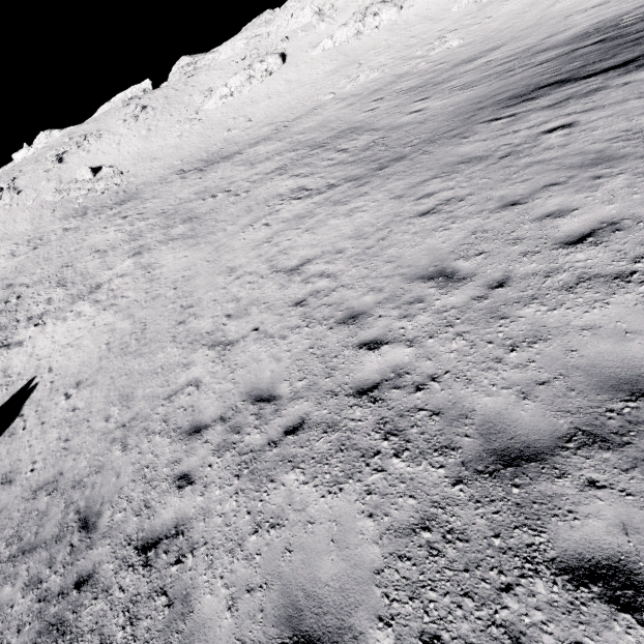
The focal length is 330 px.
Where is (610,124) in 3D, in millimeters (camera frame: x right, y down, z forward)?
(6871, -4698, 7867)

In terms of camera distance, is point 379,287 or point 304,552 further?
point 379,287

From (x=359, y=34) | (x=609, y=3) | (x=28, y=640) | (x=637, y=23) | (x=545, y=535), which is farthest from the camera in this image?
(x=359, y=34)

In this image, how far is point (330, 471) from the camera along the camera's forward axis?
4438 millimetres

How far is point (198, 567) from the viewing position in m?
4.43

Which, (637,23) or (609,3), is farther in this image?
(609,3)

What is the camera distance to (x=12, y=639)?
5217mm

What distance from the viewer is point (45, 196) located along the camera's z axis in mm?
42119

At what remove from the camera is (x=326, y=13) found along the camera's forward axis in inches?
1784

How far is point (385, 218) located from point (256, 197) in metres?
11.9

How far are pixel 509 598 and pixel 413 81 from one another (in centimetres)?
3391

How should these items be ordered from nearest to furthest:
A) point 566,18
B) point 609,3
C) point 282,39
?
point 609,3 → point 566,18 → point 282,39

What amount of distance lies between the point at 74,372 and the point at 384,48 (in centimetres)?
4299

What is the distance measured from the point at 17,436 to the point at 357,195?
15.3m

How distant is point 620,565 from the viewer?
2.50 meters

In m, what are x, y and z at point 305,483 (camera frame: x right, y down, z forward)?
(-0.22, 2.20, 4.52)

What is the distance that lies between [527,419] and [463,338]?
1.63 metres

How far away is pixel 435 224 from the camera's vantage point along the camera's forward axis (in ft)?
27.0

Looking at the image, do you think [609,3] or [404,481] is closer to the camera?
[404,481]

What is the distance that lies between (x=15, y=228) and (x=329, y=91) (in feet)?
130

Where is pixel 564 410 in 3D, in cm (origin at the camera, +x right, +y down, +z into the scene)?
(264, 96, 358)

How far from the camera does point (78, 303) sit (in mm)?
19767

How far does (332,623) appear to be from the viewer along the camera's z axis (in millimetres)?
3144
